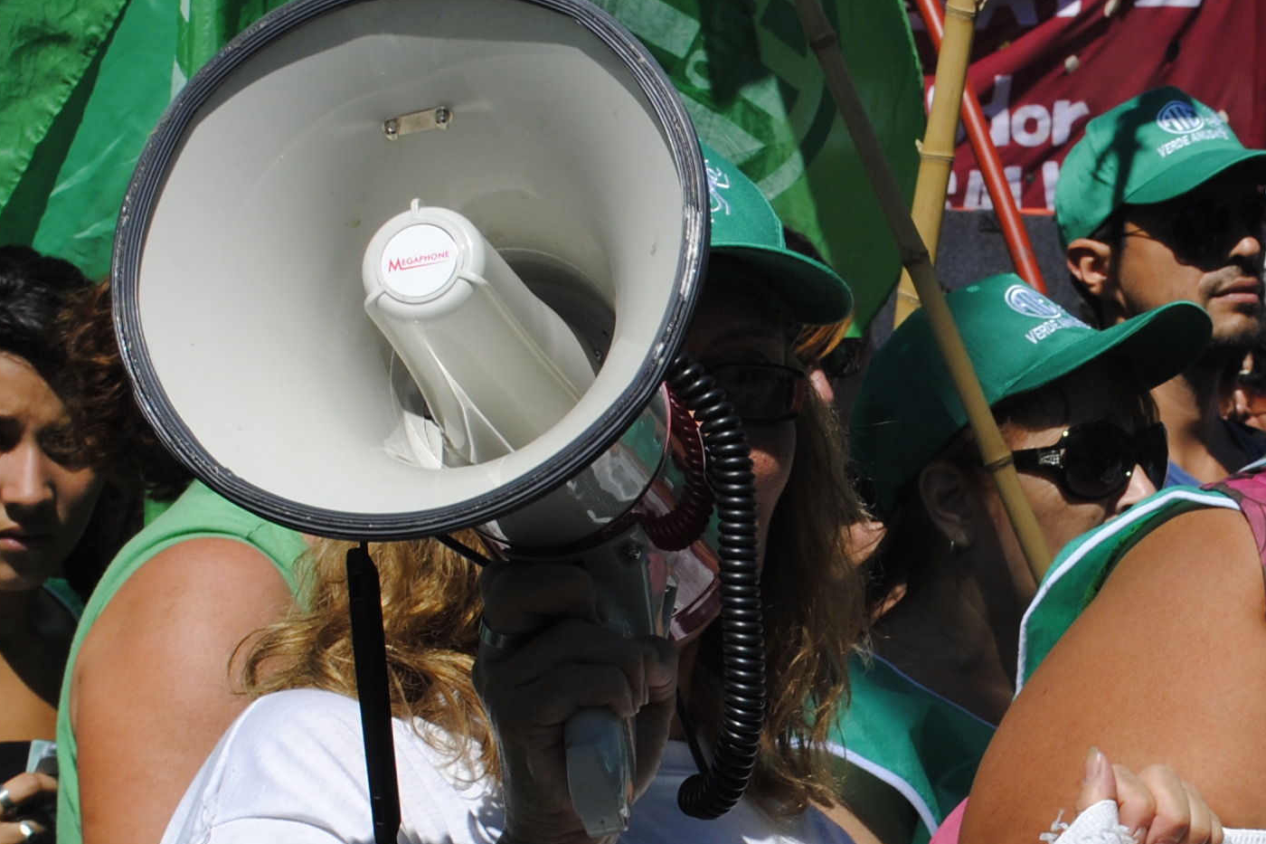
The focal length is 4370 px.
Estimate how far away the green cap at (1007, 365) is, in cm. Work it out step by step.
Edge pixels: (860, 478), (1201, 308)
True size: about 24.8 cm
Apparent size = sqrt((1201 - 860)^2 + (478 - 308)^2) = 381 px
Distance from the camera = focal length * true size / apparent size = 4370 * 24.8 / 381 = 284.5 cm
